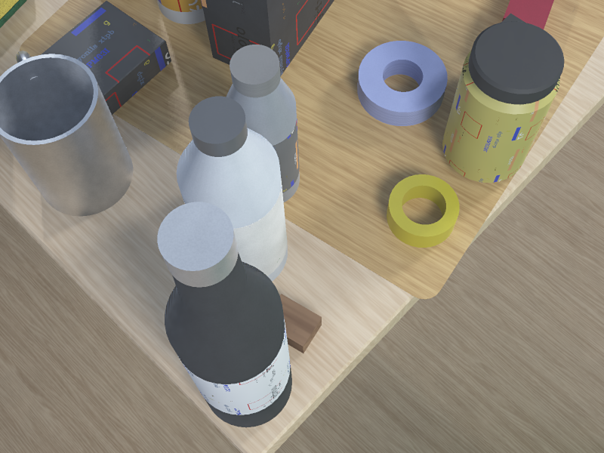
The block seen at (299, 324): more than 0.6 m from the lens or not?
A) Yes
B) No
B
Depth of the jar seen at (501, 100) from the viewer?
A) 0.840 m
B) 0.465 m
B
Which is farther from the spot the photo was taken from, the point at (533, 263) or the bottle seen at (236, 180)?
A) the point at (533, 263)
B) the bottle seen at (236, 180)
A
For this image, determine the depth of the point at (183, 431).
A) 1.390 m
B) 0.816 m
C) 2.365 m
A
